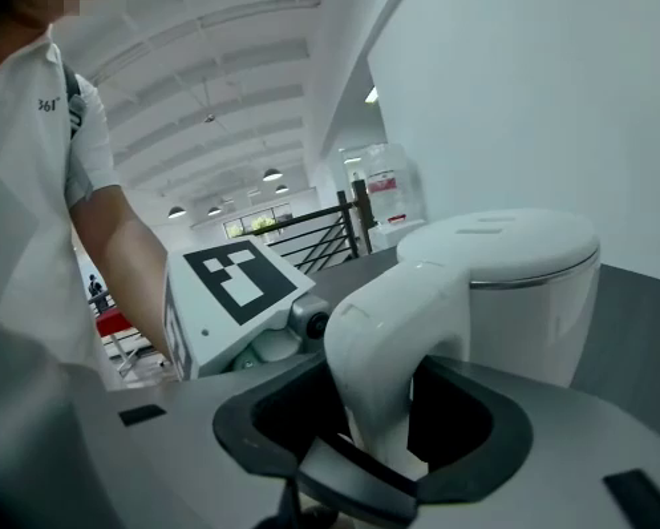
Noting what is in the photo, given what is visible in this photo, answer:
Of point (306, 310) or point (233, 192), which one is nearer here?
point (306, 310)

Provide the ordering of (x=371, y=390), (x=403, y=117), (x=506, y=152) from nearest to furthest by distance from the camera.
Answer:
(x=371, y=390) < (x=506, y=152) < (x=403, y=117)

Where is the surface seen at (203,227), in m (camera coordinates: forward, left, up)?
(5.340, 3.619, 0.987)

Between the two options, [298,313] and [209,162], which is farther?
[209,162]

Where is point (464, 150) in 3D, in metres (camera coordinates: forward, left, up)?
(0.649, -0.553, 0.486)

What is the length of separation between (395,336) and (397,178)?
42.25 inches

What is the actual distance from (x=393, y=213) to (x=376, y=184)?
0.19m

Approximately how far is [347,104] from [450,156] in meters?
1.73

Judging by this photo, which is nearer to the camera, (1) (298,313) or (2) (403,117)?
(1) (298,313)

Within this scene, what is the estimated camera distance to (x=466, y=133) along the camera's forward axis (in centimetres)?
59.7

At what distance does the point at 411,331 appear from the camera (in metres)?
0.07

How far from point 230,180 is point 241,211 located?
2.971 ft

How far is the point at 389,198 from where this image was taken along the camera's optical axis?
1.00 metres

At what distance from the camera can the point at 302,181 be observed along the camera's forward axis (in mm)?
5287

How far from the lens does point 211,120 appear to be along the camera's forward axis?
8.086 feet

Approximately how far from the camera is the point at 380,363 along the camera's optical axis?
6.5 cm

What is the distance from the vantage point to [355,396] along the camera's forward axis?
0.07 m

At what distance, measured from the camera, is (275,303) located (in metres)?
0.12

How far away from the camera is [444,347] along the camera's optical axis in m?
0.07

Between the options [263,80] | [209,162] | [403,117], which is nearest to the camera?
[403,117]

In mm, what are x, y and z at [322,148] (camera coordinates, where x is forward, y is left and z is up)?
(3313, 199, 2091)

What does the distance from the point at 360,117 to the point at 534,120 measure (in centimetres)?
429.3

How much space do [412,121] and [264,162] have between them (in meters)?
5.06
